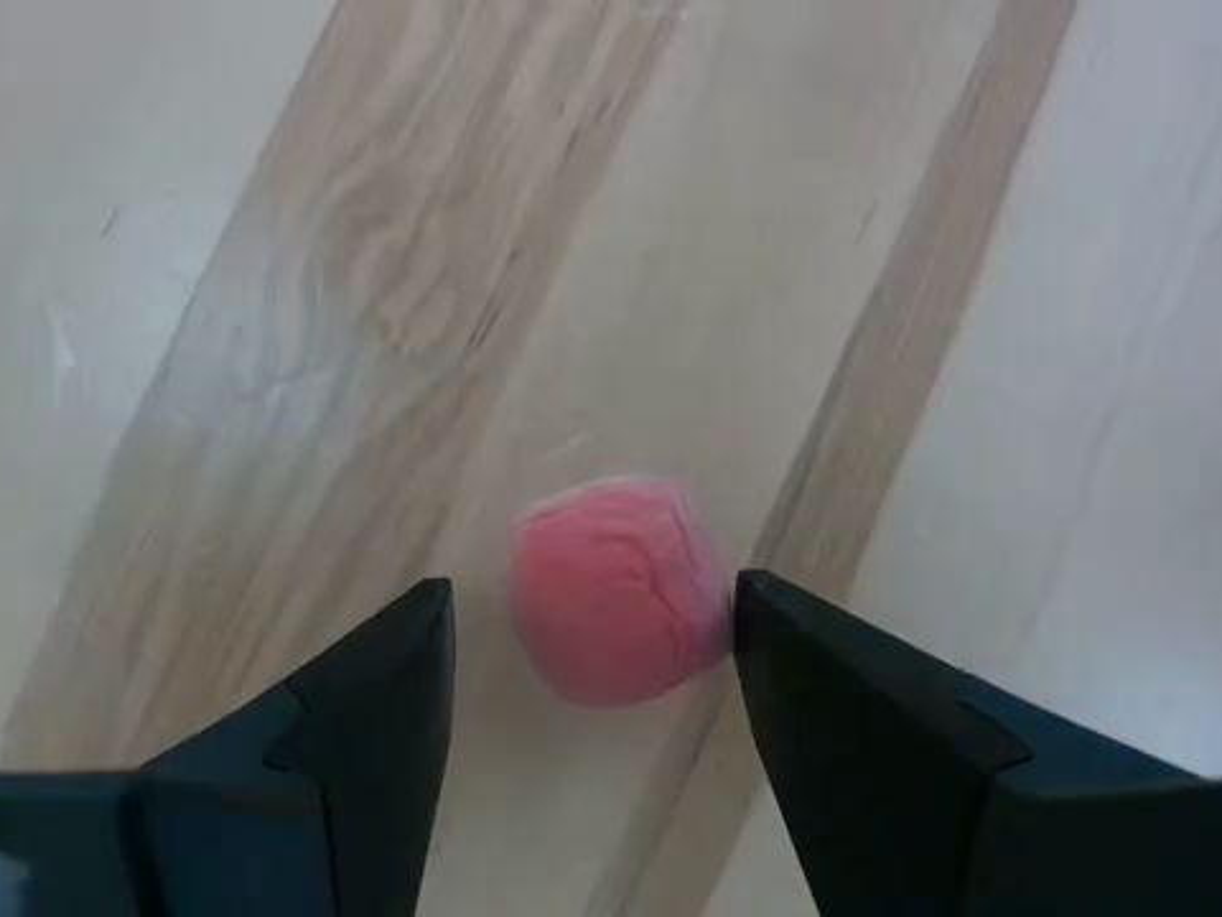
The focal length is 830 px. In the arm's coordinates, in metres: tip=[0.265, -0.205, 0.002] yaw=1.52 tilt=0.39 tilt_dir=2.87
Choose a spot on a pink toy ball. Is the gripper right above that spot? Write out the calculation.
Pink toy ball: at (619, 594)
Where the gripper would land: (584, 605)
Offset right in the picture ~ 0.005 m
Offset up in the picture ~ 0.001 m
Picture right, in the arm's axes = (cos(yaw), sin(yaw)) = (cos(1.52), sin(1.52)) = (0.051, 0.999)
Picture up, in the arm's axes = (-sin(yaw), cos(yaw)) = (-0.999, 0.051)
Move = offset right * picture right + offset up * picture up = 0.005 * (0.051, 0.999) + 0.001 * (-0.999, 0.051) = (-0.001, 0.005) m
Goal = tip + move = (0.265, -0.205) + (-0.001, 0.005) = (0.264, -0.200) m
Distance to move = sqrt((-0.001)**2 + 0.005**2) = 0.005 m
Lined up (within 0.02 m)? 0.005 < 0.02, so yes
